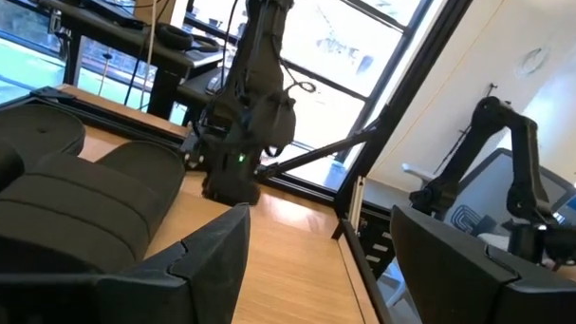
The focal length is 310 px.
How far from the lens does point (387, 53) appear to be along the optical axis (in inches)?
129.69

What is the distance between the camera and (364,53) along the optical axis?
3.294 metres

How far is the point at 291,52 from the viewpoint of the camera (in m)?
3.308

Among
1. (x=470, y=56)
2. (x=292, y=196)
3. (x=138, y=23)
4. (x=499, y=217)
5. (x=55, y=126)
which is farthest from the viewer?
(x=470, y=56)

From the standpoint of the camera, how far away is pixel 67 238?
181mm

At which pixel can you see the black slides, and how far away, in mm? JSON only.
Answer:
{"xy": [65, 199], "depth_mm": 195}

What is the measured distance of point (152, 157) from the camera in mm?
305

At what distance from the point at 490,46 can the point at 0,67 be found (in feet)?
15.023

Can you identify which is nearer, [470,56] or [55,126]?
[55,126]

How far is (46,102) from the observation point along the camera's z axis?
2.144 ft

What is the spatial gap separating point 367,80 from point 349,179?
2856 millimetres

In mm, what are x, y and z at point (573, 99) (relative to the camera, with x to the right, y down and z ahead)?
(2956, -648, 3165)

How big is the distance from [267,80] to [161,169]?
0.834 feet

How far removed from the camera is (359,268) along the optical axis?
337 millimetres

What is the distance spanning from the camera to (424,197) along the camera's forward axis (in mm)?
852

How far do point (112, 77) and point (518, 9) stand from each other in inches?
153.54

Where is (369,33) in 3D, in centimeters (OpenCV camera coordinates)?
(85.5, -134.4, 322.0)

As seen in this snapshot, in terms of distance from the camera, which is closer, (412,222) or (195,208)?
(412,222)
